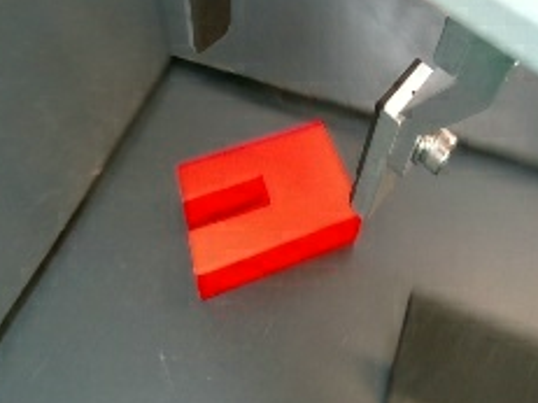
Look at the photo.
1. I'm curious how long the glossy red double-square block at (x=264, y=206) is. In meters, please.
around 0.099 meters
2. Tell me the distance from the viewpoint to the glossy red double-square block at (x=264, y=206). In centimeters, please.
around 23.5 centimeters
